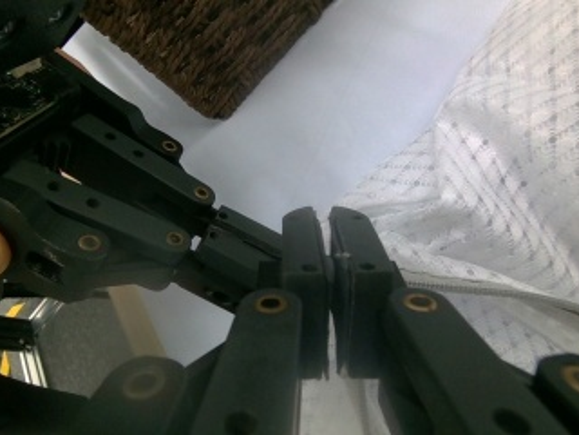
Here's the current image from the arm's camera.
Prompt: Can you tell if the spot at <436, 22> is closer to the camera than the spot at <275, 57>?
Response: Yes.

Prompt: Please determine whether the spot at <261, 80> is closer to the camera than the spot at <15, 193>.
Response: No.

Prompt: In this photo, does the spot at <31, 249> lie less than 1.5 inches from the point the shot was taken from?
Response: No.

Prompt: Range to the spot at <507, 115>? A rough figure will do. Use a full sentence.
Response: The camera sees the spot at <507, 115> at a depth of 6 inches.

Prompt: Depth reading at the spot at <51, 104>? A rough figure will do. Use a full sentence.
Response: In this image, the depth of the spot at <51, 104> is roughly 4 inches.

